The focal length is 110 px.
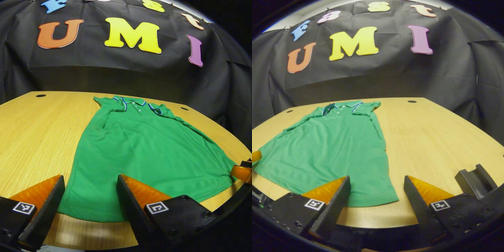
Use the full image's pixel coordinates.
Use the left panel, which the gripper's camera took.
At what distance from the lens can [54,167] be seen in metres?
0.132

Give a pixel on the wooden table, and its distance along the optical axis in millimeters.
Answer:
[9, 140], 135 millimeters

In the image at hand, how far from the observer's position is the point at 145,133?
0.286m

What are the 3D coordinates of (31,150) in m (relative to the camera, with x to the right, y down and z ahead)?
(-0.163, 0.051, 0.143)

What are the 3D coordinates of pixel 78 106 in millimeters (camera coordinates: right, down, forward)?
(-165, -80, 363)

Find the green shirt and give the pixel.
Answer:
[143,154]

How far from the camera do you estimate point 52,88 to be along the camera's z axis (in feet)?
1.738

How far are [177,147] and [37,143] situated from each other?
315 mm

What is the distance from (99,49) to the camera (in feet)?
1.599

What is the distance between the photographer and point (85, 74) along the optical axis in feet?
1.790

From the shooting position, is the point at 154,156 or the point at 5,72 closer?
the point at 154,156

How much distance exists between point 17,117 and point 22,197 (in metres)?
0.311

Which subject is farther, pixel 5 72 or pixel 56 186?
pixel 5 72

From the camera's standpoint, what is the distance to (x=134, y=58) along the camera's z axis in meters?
0.557

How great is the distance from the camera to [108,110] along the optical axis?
14.15 inches

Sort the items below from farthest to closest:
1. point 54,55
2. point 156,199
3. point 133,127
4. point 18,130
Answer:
point 54,55 → point 133,127 → point 18,130 → point 156,199

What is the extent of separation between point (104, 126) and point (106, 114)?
69mm

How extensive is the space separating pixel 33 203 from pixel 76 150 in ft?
0.443

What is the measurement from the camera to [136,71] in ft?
1.961
